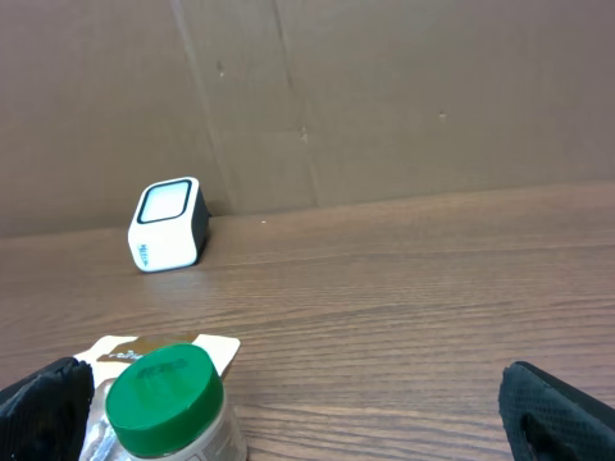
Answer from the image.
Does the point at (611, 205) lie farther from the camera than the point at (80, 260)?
No.
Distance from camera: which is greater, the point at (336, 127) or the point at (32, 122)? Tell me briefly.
the point at (32, 122)
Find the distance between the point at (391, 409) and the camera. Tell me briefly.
About 302 millimetres.
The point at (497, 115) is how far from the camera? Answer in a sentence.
I'd say 553 millimetres.
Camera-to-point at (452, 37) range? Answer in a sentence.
The camera is 520 millimetres from the point at (452, 37).
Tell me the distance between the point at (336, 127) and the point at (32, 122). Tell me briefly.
528 millimetres
